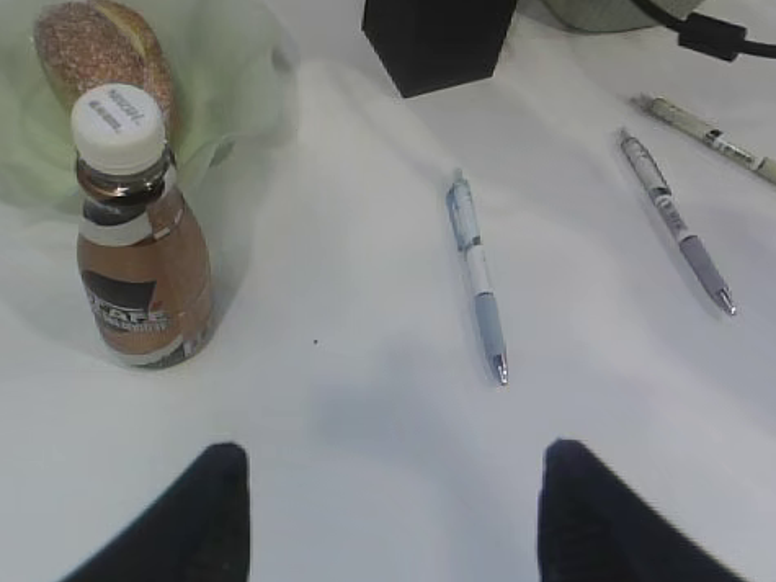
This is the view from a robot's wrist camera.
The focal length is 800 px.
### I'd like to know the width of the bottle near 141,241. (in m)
0.048

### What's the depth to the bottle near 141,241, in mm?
331

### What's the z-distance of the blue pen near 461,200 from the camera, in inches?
19.4

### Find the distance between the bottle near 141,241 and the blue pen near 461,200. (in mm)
222

